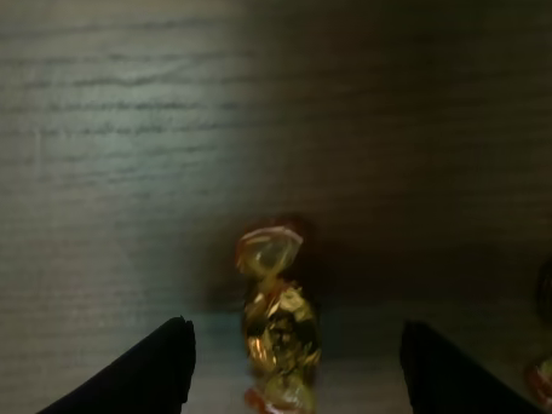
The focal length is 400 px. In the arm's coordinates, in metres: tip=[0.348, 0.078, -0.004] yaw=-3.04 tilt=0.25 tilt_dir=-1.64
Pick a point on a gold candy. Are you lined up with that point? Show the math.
Gold candy: at (279, 323)
Going straight down, the gripper lands at: (304, 321)
Gap right in the image ≈ -0.007 m
Gap up in the image ≈ 0.002 m
Image right, in the arm's axes = (cos(yaw), sin(yaw)) = (cos(-3.04), sin(-3.04)) = (-0.995, -0.101)
Image up, in the arm's axes = (-sin(yaw), cos(yaw)) = (0.101, -0.995)
Move = gap right * image right + gap up * image up = -0.007 * (-0.995, -0.101) + 0.002 * (0.101, -0.995) = (0.007, -0.001) m
New position = tip + move = (0.348, 0.078) + (0.007, -0.001) = (0.355, 0.077) m
Length of the move = sqrt(0.007^2 + (-0.001)^2) = 0.007 m
Lined up (within 0.02 m)? 0.007 < 0.02, so yes
